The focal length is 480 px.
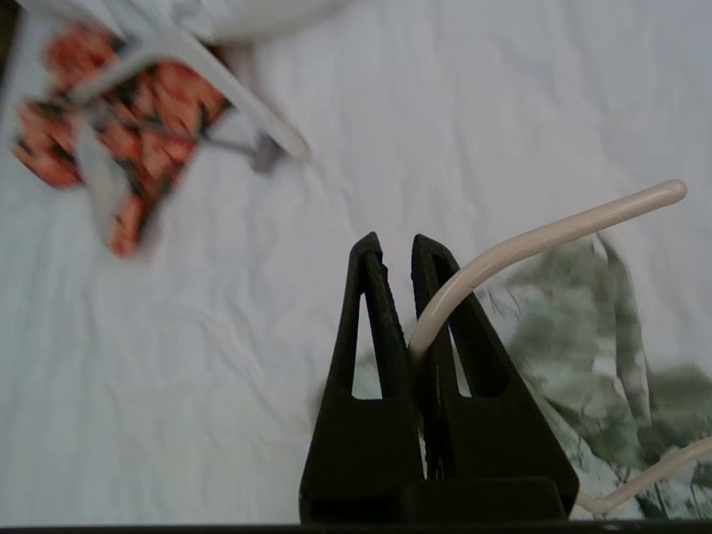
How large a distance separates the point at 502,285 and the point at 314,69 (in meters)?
0.380

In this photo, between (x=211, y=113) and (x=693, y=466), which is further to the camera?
(x=211, y=113)

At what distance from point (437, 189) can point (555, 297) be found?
0.547 feet

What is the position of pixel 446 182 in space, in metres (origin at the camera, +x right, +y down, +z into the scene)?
(0.092, -0.086, 0.479)

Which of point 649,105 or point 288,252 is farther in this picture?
point 288,252

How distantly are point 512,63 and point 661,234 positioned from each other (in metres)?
0.236

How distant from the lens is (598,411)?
0.337 metres

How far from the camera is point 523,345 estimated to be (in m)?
0.375

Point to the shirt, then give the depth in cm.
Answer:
(601, 349), 35.6 cm

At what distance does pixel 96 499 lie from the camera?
0.534 meters

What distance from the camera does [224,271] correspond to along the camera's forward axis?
1.841 feet

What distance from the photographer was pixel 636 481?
1.018 feet

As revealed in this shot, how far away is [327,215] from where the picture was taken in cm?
52.7

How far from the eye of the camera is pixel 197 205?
612mm

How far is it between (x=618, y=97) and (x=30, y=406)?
2.552 ft

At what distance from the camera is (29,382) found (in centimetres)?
63.7

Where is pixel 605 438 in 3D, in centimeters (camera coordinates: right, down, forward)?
(17.7, 12.1, 32.8)

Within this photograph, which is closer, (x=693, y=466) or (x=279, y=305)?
(x=693, y=466)
